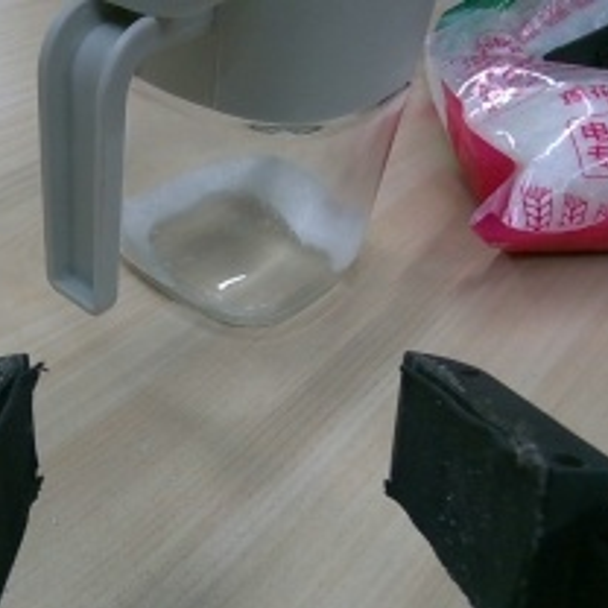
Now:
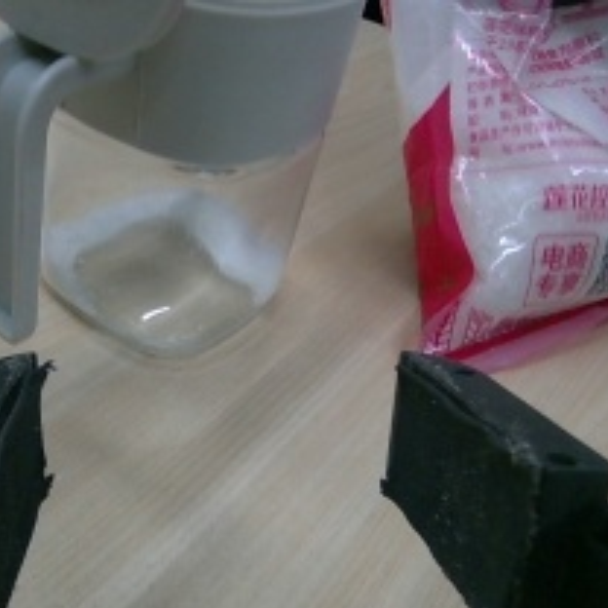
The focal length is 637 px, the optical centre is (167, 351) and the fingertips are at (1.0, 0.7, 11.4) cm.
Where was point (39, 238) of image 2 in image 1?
[119, 208]
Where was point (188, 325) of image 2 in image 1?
[266, 294]
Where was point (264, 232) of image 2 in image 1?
[343, 196]
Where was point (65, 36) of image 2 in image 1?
out of view
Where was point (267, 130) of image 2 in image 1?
[349, 82]
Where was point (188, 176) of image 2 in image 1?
[266, 137]
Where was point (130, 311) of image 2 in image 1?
[207, 281]
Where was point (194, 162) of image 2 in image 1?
[273, 120]
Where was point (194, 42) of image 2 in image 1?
out of view
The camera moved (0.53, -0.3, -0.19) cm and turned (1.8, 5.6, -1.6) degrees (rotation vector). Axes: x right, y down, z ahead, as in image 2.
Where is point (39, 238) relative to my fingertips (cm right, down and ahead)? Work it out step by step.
Match in image 1: (119, 208)
Lens distortion: small
Without the rotation = (119, 208) rotated by (-1.8, -5.6, 1.6) degrees = (60, 225)
Shift in x = 60 - 39 = 21 px
Pixels from centre = 60 - 167 = -107 px
Depth = (focal length * move right - pixels from centre * move ahead) / shift = (637 * 0.53 - (-107) * (-0.19)) / 21 = (337.61 - 20.33) / 21 = 317.28 / 21 = 15.1 cm
Right of the camera = (x - centre x) * depth / focal length = (39 - 167) * 15.1 / 637 = -3.0 cm
Down from the camera = (y - centre y) * depth / focal length = (238 - 351) * 15.1 / 637 = -2.7 cm
From the fingertips = (right, down, depth) - fingertips = (-3.0, -2.7, 15.1) - (1.0, 0.7, 11.4) = (-4.0, -3.4, 3.7) cm
Between the fingers? no
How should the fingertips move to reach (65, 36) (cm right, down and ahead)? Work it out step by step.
Match in image 1: out of view, so can't triangulate
Depth ≈ 12.7 cm
Right of the camera = (x - centre x) * depth / focal length = (65 - 167) * 12.7 / 637 = -2.0 cm
Down from the camera = (y - centre y) * depth / focal length = (36 - 351) * 12.7 / 637 = -6.3 cm
From the fingertips = (right, down, depth) - fingertips = (-2.0, -6.3, 12.7) - (1.0, 0.7, 11.4) = (-3.0, -7.0, 1.3) cm
Between the fingers? no
